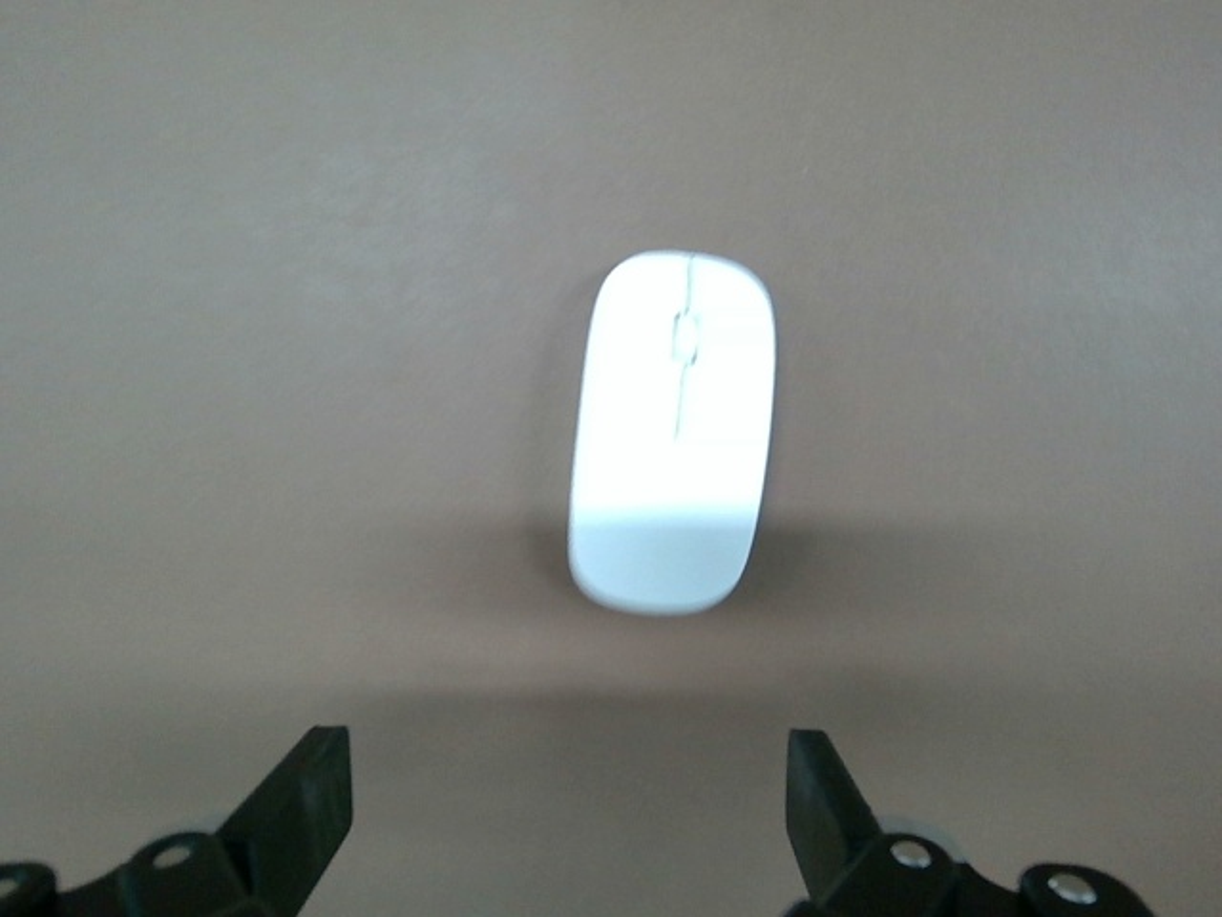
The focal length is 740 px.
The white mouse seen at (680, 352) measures 2.3 inches across.
